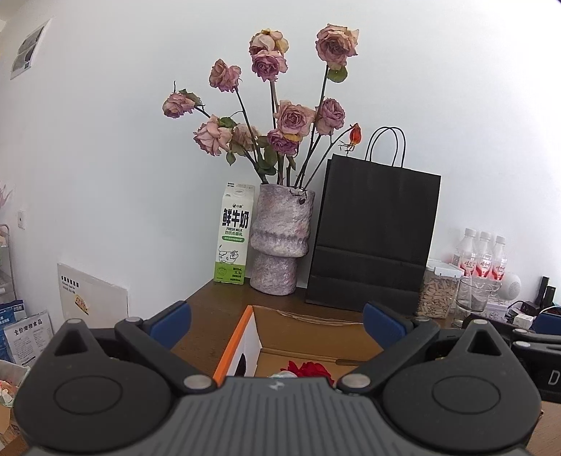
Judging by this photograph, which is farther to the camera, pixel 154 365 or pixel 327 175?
pixel 327 175

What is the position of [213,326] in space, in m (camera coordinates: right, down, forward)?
(-0.110, 0.162, 0.417)

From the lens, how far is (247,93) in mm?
668

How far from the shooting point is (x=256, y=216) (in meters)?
0.624

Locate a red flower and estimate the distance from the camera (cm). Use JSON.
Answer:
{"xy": [311, 368], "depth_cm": 25.6}

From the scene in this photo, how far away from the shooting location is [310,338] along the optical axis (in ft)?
1.158

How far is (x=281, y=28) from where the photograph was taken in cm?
63.2

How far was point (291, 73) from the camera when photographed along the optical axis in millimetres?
645

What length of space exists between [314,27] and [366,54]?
170mm

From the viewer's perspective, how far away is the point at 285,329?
0.354m

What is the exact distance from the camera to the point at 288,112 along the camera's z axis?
1.478 ft

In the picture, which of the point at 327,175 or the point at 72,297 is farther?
the point at 72,297

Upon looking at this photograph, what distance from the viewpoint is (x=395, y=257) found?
1.788ft

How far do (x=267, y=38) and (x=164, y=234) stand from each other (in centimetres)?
59.0

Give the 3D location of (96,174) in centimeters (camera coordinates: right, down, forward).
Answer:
(-63.6, -19.0, 76.9)

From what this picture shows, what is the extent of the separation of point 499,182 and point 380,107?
0.414m

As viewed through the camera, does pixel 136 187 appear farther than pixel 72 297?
No

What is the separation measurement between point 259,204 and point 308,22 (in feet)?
1.847
